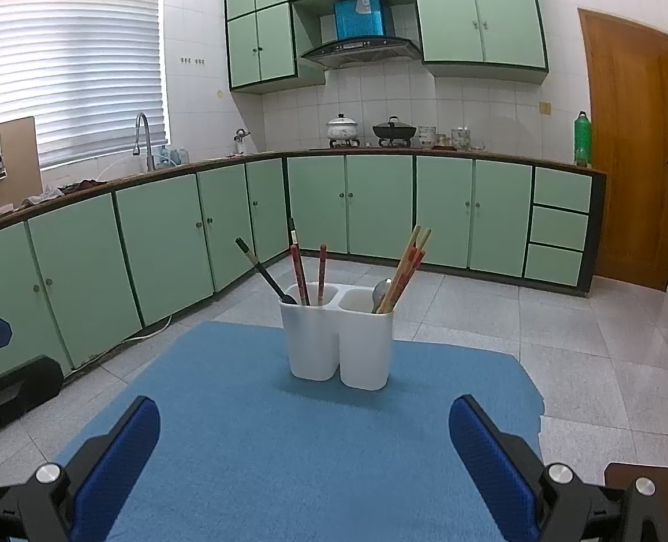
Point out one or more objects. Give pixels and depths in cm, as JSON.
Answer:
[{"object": "white two-compartment utensil holder", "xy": [339, 341], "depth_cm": 46.2}, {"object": "blue mat", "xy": [304, 502], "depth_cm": 29.1}]

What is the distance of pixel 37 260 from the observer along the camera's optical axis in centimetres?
101.1

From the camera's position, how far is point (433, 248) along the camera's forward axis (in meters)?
2.191

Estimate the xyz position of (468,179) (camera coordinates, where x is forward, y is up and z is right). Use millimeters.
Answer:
(1938, 547, 794)

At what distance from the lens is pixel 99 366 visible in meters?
1.314

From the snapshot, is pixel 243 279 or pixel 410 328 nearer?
pixel 410 328

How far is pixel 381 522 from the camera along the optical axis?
267mm

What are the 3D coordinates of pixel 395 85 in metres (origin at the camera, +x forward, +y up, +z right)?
(2.395, 1.413, 0.486)

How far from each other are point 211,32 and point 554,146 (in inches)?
105.01

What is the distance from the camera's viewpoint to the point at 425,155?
2.006 meters

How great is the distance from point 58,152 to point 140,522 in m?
1.978

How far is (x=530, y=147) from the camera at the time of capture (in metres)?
2.127

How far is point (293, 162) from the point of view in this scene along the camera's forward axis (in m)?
2.412

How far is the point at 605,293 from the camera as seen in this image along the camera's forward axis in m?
1.853

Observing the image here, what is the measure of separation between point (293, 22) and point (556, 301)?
254.3 cm

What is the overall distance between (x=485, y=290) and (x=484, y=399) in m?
1.686

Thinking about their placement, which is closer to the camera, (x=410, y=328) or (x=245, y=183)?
(x=410, y=328)

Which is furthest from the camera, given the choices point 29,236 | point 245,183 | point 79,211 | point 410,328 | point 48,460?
point 245,183
